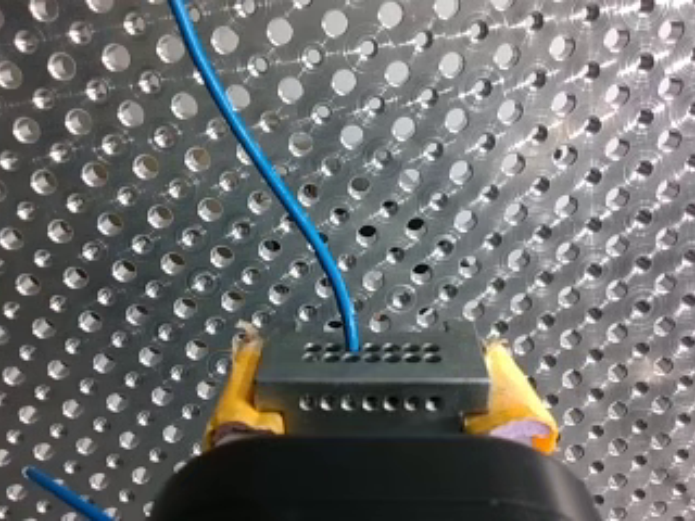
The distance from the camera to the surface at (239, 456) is 3 inches.
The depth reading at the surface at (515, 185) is 10 inches.
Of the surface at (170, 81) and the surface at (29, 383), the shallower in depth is the surface at (170, 81).
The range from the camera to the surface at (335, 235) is 10 inches.
